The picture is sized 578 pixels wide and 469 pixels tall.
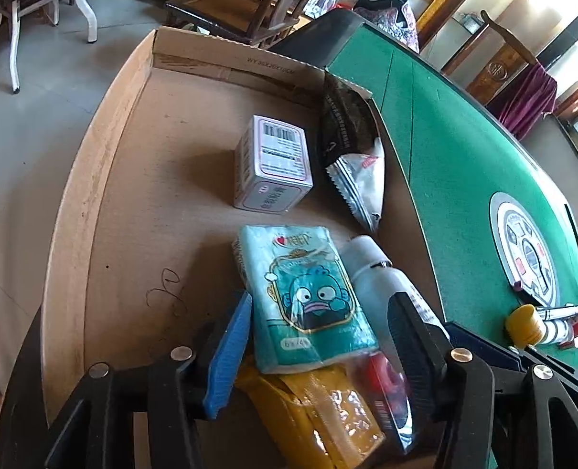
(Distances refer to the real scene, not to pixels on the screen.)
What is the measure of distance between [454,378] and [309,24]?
509mm

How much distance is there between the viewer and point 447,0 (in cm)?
131.0

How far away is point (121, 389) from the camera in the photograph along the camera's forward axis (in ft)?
0.23

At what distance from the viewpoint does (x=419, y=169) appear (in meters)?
0.30

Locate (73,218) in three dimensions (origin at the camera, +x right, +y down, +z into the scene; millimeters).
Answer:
(-96, -6, 104)

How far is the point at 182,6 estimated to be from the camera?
2.564 feet

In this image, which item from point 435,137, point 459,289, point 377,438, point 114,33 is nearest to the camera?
point 377,438

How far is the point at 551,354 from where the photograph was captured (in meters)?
0.26

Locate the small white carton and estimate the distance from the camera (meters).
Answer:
[274, 165], 0.156 meters

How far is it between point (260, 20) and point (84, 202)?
0.92 m

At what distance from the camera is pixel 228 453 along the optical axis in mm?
113

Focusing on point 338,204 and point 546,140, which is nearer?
point 338,204

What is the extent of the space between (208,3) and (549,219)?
131.2cm

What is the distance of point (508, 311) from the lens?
0.852ft

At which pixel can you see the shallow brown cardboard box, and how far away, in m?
(237, 58), 0.201 m

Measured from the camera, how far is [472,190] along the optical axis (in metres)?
0.34

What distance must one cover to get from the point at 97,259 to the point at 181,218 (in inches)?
2.12

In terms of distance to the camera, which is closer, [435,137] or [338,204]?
[338,204]

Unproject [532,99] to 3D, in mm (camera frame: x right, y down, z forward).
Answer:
(1054, -603, 857)
